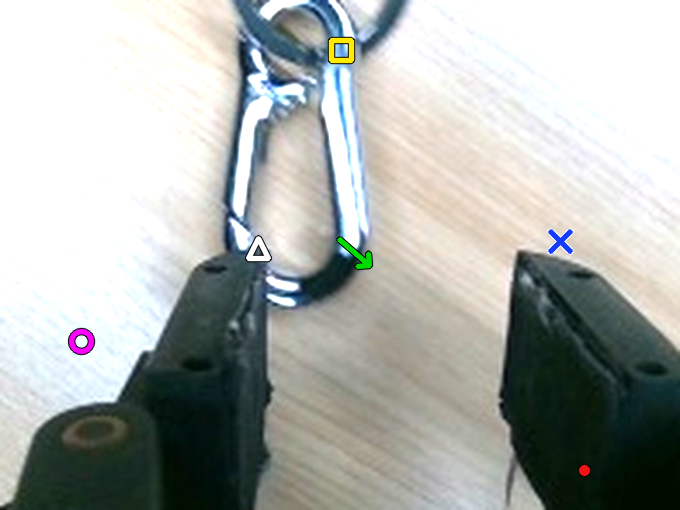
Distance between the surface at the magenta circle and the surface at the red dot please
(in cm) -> 8.2
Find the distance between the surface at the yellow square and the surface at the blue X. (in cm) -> 4.8
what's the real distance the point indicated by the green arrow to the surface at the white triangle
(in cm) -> 1.9
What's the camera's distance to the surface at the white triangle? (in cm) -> 12.0
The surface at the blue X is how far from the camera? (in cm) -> 12.6
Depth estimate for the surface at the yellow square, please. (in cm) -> 11.6
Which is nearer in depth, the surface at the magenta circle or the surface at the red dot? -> surface at the red dot
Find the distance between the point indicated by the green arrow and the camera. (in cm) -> 12.5
